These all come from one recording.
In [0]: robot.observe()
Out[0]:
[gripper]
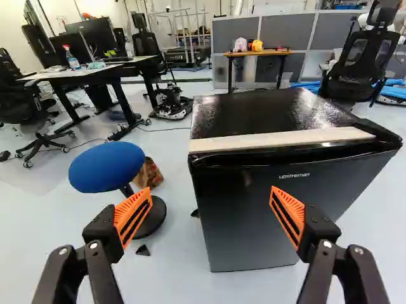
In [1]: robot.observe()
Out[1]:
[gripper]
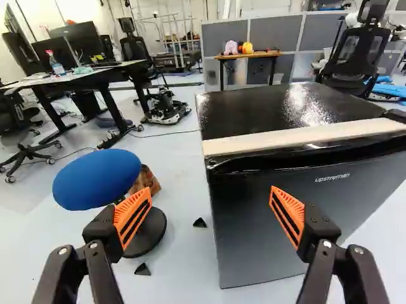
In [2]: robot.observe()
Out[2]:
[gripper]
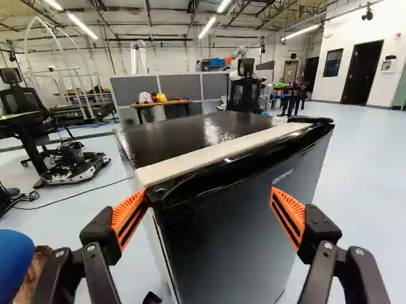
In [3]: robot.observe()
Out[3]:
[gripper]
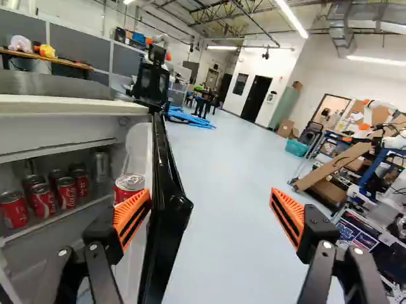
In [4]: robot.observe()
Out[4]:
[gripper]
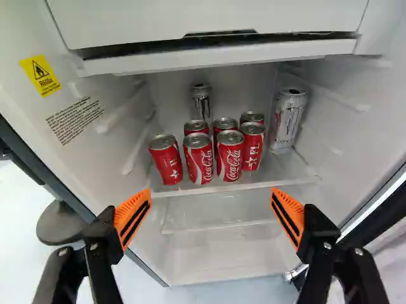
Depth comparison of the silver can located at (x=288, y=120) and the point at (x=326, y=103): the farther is the silver can located at (x=288, y=120).
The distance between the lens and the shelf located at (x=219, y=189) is 13.0 inches.
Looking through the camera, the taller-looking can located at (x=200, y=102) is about 16.0 inches away.
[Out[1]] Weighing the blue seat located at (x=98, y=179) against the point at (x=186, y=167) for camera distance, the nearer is the blue seat located at (x=98, y=179).
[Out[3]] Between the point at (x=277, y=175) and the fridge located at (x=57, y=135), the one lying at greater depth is the point at (x=277, y=175).
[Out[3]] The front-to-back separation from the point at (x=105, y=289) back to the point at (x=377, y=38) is 163.2 inches.
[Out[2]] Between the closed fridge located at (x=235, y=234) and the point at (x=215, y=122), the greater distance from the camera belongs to the point at (x=215, y=122).
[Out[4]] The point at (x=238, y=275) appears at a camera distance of 19.7 inches.
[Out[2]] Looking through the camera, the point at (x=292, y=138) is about 11.6 inches away.
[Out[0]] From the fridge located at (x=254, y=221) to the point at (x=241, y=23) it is 121.6 inches.
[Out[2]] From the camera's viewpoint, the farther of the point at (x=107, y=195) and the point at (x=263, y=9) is the point at (x=263, y=9).
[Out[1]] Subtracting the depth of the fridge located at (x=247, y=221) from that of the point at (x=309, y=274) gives -10.1 inches.
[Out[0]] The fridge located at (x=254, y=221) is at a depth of 18.2 inches.
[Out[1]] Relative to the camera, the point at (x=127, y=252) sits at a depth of 30.9 inches.
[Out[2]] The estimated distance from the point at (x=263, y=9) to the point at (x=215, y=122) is 325.6 inches.
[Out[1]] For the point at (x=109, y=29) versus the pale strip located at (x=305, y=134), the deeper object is the point at (x=109, y=29).
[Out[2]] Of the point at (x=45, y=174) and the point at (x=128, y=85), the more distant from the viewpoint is the point at (x=128, y=85).
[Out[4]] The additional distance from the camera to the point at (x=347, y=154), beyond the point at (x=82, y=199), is 2.9 inches.
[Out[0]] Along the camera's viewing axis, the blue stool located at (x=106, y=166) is 24.6 inches out.
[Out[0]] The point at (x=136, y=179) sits 49.1 inches from the camera.
